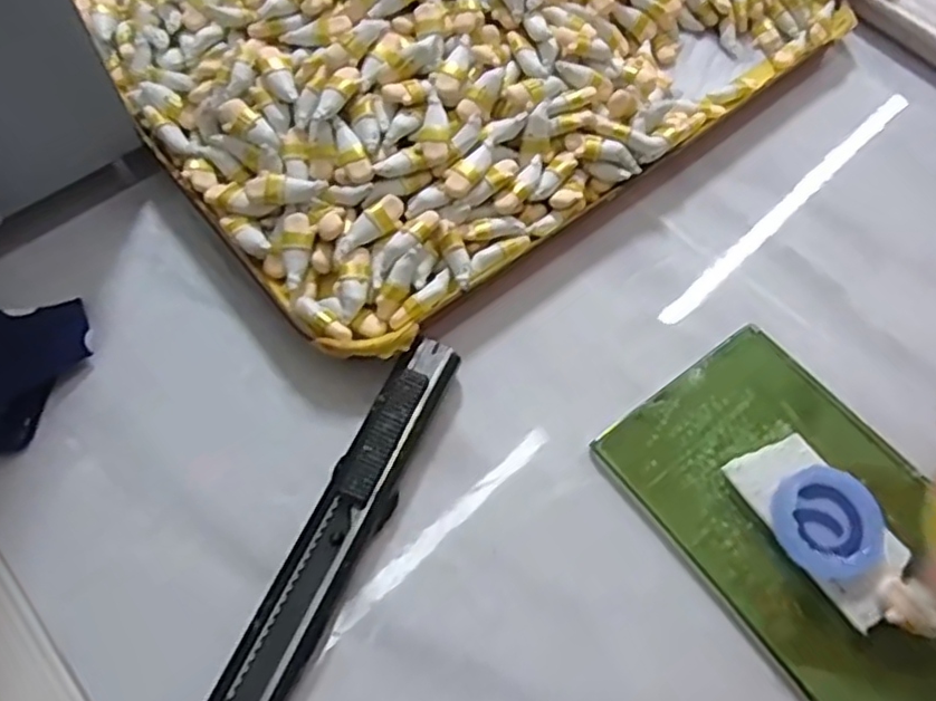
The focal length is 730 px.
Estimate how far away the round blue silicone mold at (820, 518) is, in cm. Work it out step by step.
Opposite edges: (827, 465), (828, 583)
True span ≈ 3.0 cm
Span in the image = √((828 - 827)² + (583 - 465)²) = 118 px
Distance = focal length · true span / span in the image = 730 · 3.0 / 118 = 18.6 cm
